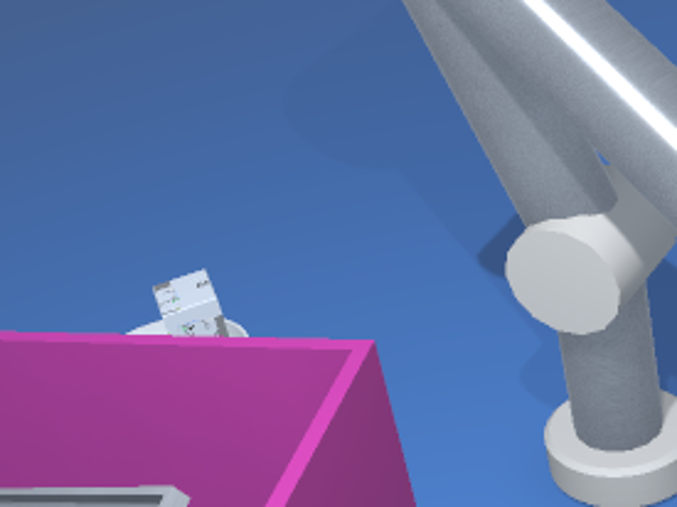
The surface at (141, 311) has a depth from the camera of 51 in.
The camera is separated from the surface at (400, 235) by 51 in.
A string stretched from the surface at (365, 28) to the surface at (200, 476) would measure 41 in.
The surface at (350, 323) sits 47 in from the camera.
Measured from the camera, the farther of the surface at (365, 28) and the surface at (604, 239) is the surface at (365, 28).
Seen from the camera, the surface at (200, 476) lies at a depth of 34 in.
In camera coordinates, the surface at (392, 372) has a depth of 44 in.
